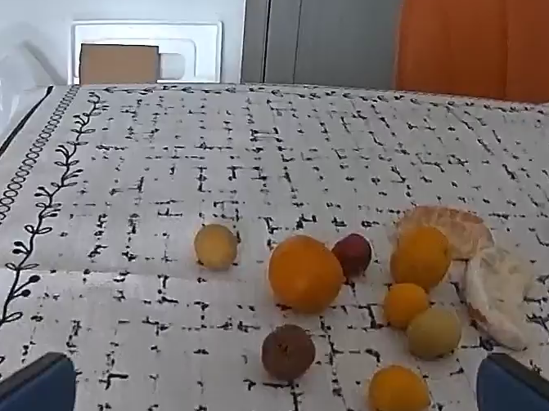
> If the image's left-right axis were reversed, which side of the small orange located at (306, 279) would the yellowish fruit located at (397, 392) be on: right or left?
Left.
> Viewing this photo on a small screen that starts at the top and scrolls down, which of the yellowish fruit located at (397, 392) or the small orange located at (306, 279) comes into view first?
The small orange.
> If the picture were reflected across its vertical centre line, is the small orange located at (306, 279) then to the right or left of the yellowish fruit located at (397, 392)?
Right.
